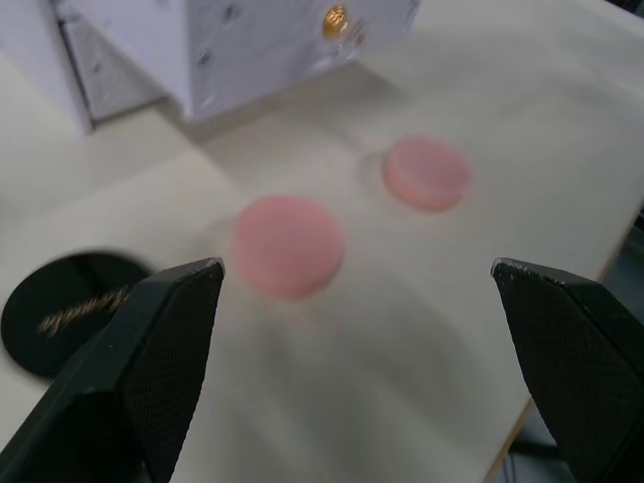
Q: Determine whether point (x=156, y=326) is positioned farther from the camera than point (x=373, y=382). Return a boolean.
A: false
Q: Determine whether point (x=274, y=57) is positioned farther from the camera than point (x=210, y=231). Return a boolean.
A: false
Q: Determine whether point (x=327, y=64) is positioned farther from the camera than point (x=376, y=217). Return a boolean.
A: false
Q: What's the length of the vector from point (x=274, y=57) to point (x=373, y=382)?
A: ~5.6 in
